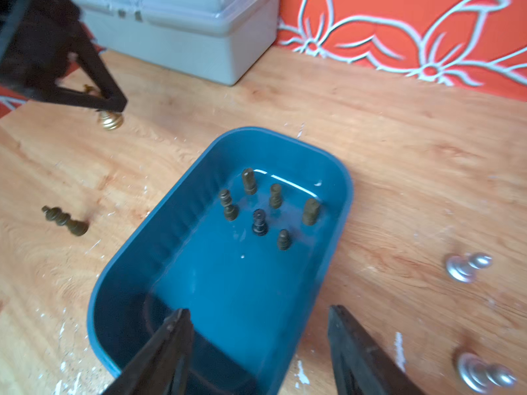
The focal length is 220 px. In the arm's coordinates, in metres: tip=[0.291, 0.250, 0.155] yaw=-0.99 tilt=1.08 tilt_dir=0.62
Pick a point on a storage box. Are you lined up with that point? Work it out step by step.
Storage box: at (205, 39)
Where the gripper would land, going straight down: (271, 342)
Error right in the picture ≈ -0.096 m
Error up in the picture ≈ 0.392 m
Picture right, in the arm's axes = (cos(yaw), sin(yaw)) = (cos(-0.99), sin(-0.99)) = (0.549, -0.836)
Picture up, in the arm's axes = (-sin(yaw), cos(yaw)) = (0.836, 0.549)
Move = error right × picture right + error up × picture up = -0.096 × (0.549, -0.836) + 0.392 × (0.836, 0.549) = (0.275, 0.295) m
Target = tip + move = (0.291, 0.250) + (0.275, 0.295) = (0.566, 0.545) m
Length of the move = √(0.275² + 0.295²) = 0.403 m
Lined up (within 0.02 m)? 0.403 ≥ 0.02, so no
